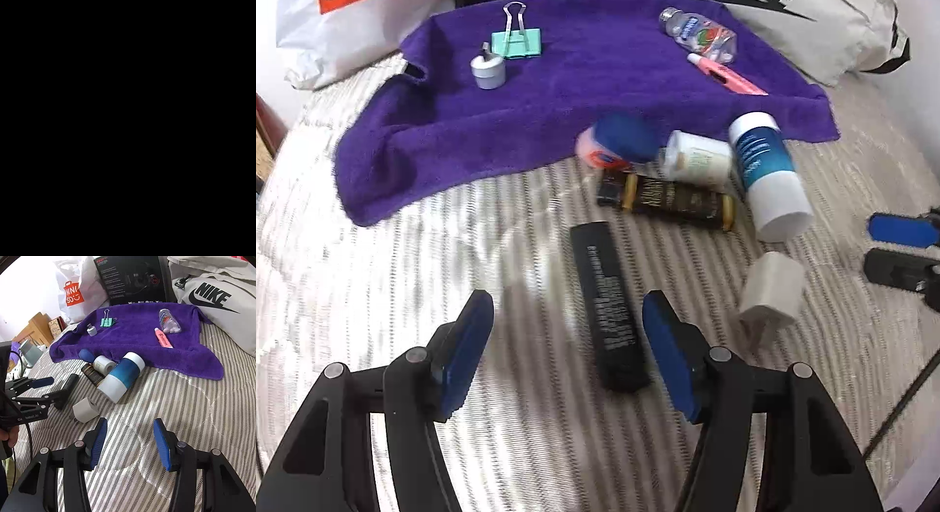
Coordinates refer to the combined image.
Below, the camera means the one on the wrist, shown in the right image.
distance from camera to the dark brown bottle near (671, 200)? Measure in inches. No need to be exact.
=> 6 in
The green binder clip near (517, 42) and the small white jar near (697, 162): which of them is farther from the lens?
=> the green binder clip
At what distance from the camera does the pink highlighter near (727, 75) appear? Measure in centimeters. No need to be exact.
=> 20 cm
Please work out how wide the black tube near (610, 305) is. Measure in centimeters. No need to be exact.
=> 2 cm
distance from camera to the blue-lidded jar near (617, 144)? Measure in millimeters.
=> 139 mm
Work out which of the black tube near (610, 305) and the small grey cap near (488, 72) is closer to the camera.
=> the black tube
